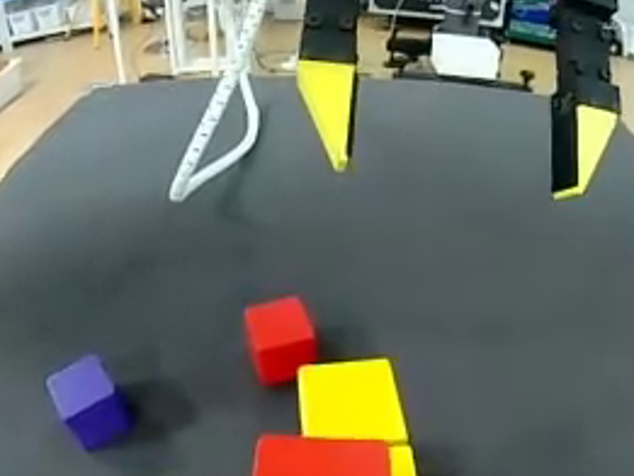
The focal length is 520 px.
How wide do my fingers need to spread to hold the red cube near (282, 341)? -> That'd be about 0.032 meters.
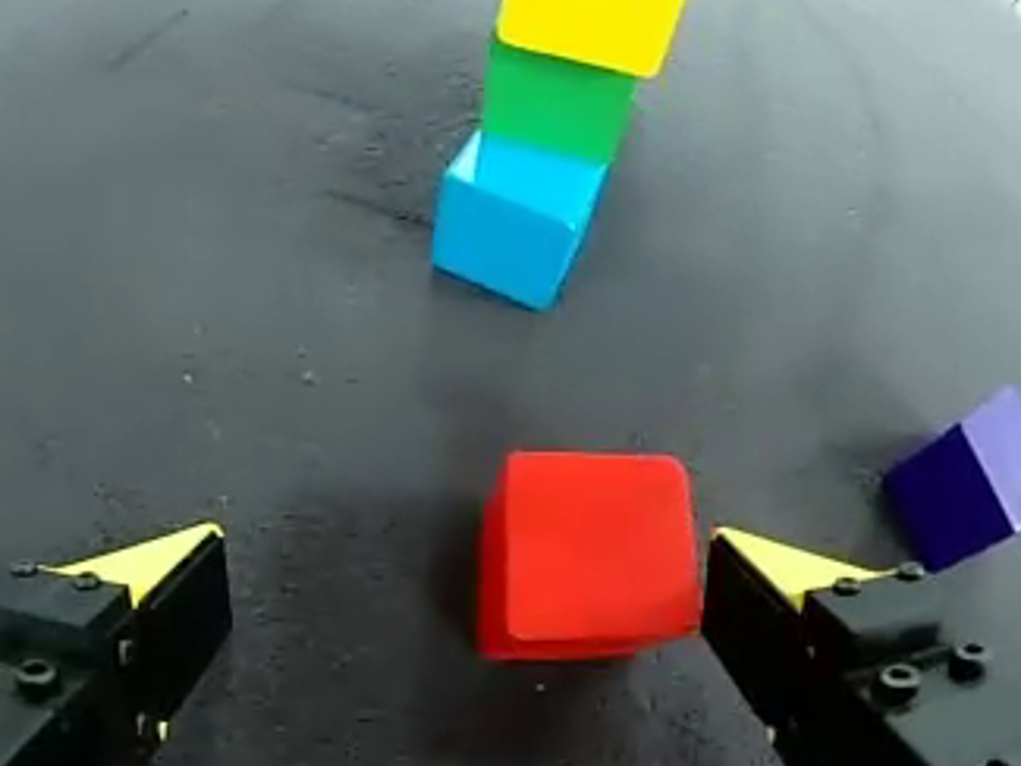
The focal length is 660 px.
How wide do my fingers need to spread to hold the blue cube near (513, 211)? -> That'd be about 0.031 meters.
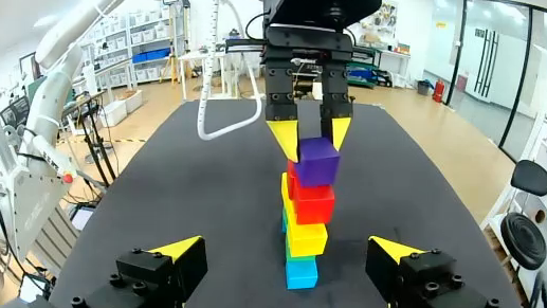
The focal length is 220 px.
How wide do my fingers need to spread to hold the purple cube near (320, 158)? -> That'd be about 0.032 meters.
